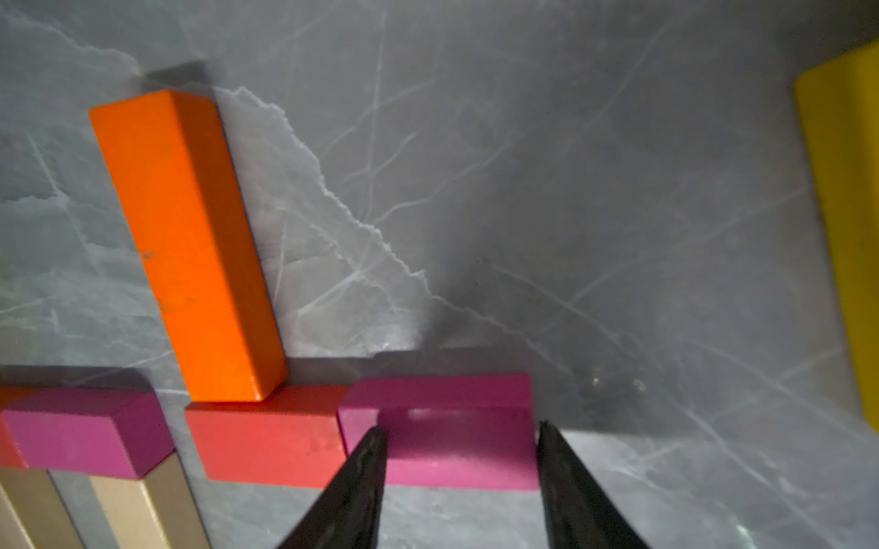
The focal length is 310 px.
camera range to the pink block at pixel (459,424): 3.5 inches
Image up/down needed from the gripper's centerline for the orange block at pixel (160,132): Up
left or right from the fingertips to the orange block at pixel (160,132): Left
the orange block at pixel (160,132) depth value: 3.3 inches
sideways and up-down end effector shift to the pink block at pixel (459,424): Right: 0.1 inches, up: 0.4 inches
